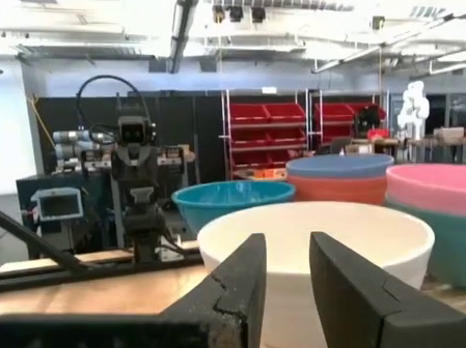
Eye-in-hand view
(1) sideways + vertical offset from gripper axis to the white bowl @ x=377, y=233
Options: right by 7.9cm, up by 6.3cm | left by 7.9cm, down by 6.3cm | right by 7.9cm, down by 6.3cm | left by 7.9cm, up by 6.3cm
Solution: right by 7.9cm, down by 6.3cm
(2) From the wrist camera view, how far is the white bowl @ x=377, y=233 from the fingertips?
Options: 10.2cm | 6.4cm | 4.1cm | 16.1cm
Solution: 16.1cm
